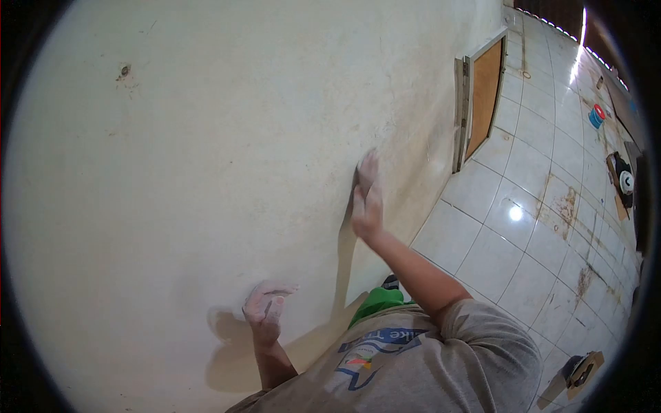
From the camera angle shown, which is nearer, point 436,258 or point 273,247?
point 273,247

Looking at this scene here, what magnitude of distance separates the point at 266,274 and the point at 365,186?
0.246 m

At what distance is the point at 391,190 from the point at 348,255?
0.721 ft

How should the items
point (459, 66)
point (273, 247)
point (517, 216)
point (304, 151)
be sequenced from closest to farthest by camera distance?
point (304, 151) → point (273, 247) → point (459, 66) → point (517, 216)

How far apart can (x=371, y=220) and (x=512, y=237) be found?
1.238 m

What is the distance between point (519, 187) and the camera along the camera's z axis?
3.225 feet

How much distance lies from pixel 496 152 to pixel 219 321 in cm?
167.5

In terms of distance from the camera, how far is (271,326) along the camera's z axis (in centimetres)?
30.1

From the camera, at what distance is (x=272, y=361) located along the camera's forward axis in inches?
12.76

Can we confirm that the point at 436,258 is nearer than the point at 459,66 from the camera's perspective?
No

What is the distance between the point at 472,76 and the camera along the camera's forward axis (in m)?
0.540

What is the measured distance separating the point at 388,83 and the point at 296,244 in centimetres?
34.1

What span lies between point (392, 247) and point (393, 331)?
178 mm

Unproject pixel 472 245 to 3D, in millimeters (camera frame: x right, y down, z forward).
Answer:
(903, 261, 1082)

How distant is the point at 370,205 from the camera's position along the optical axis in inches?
15.83

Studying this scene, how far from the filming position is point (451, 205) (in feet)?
3.954

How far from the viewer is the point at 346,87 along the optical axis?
0.269 meters

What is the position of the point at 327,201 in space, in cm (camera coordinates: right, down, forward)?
(-0.1, -0.3, 37.6)

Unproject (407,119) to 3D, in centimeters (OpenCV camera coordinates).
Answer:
(19.2, -20.1, 45.3)

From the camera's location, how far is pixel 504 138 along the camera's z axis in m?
1.066

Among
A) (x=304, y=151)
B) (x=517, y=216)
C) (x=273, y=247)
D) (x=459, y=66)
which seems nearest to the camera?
(x=304, y=151)

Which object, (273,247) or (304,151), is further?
(273,247)

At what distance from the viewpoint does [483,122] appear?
2.945ft
